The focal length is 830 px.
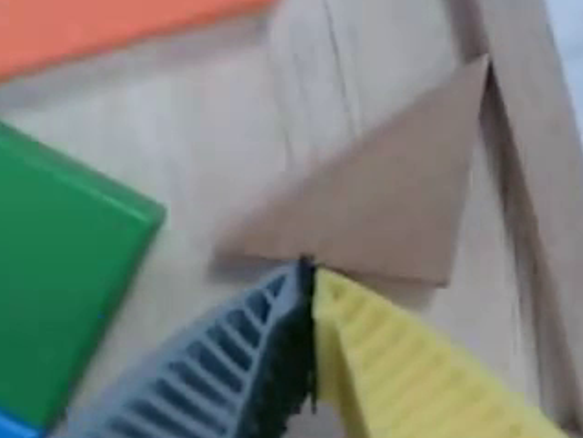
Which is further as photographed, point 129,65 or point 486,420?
point 129,65

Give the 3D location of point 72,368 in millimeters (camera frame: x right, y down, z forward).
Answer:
(-32, 22, 130)

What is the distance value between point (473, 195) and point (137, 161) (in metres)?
0.05

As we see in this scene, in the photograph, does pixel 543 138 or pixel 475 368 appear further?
pixel 543 138

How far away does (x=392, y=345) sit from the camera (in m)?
0.11

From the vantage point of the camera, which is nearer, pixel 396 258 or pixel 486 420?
pixel 486 420

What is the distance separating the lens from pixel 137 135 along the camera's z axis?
13.0 cm

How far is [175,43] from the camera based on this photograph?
0.418ft

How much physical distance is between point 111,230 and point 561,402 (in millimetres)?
76

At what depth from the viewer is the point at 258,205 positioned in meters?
0.13

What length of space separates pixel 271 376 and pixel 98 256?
0.04 meters

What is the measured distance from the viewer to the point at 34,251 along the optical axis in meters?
0.13

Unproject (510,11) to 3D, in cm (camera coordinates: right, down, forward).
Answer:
(3.3, -3.1, 12.0)

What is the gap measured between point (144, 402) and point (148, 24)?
0.05 meters

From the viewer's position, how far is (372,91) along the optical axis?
5.04 inches

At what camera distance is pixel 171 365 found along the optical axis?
0.10 metres

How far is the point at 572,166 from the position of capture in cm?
12.4

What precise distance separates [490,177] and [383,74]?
23 millimetres

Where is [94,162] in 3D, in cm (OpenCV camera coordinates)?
(-3.0, -0.9, 13.1)

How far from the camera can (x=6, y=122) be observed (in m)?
0.13

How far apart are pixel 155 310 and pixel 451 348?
2.04 inches
